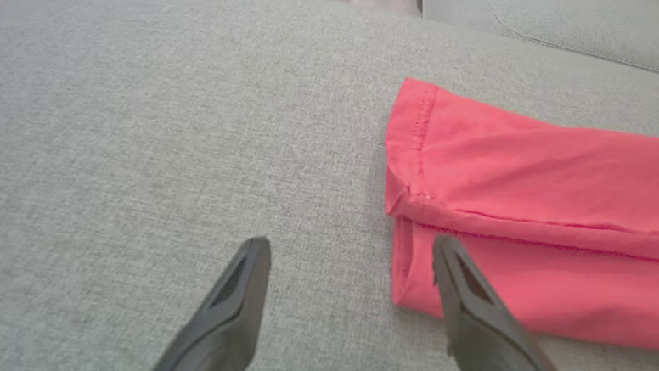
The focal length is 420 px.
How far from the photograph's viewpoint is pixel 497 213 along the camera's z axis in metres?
0.15

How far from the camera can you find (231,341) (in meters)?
0.07

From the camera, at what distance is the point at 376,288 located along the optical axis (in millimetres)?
141

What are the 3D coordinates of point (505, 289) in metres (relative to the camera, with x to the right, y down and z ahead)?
(0.061, 0.036, 0.139)

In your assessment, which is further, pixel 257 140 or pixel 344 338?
pixel 257 140

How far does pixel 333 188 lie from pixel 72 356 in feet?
0.34

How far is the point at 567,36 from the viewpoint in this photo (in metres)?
0.56

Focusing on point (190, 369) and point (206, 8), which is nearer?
point (190, 369)

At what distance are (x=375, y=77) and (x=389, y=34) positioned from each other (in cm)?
8.7

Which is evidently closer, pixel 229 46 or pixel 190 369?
pixel 190 369

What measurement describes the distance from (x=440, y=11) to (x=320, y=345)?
98.1 cm

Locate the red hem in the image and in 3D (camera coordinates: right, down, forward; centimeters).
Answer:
(406, 147), at (3.3, -1.6, 17.6)

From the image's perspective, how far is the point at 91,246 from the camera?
0.464 feet

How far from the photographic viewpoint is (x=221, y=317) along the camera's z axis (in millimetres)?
76

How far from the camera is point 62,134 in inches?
7.11

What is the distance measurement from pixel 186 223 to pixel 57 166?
0.198 ft

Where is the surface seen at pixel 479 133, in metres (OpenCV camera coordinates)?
(0.068, -0.023, 0.187)

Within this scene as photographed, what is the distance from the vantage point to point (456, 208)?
0.497 feet
